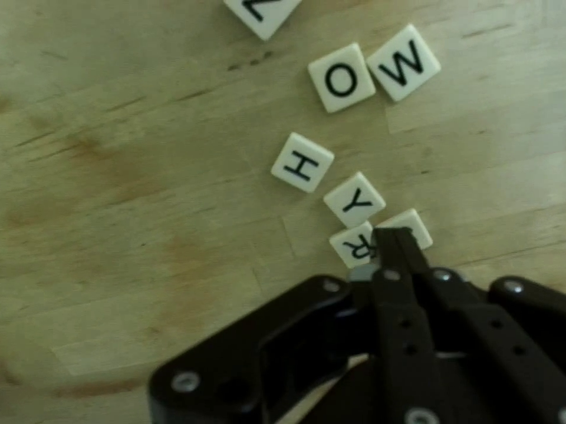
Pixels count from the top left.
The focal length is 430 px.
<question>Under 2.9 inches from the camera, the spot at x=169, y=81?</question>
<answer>No</answer>
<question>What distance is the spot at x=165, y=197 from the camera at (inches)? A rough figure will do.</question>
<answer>That's 7 inches.</answer>
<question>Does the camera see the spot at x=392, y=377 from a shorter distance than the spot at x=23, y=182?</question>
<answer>Yes</answer>
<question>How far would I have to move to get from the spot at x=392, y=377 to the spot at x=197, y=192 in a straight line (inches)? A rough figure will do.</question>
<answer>Around 5 inches.</answer>
